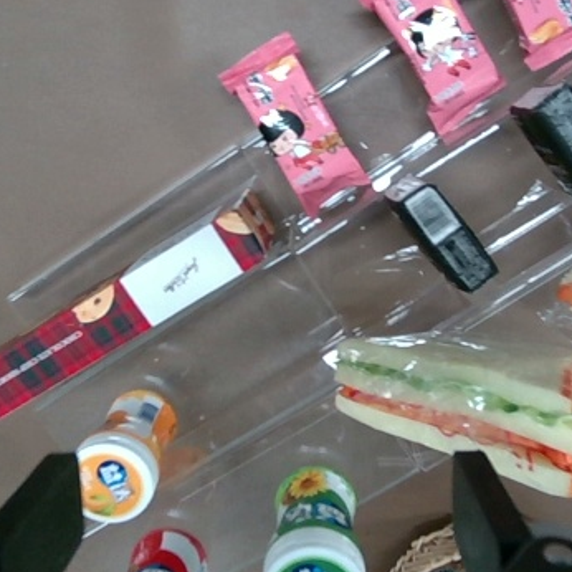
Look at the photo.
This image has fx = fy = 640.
Input: What's the along-axis gap between the gripper tips and the red-striped sandwich at x=465, y=399? [centimeters]
Output: 16.1 centimeters.
Input: Is the gripper more to the left than the red-striped sandwich at x=465, y=399 is?
Output: Yes.
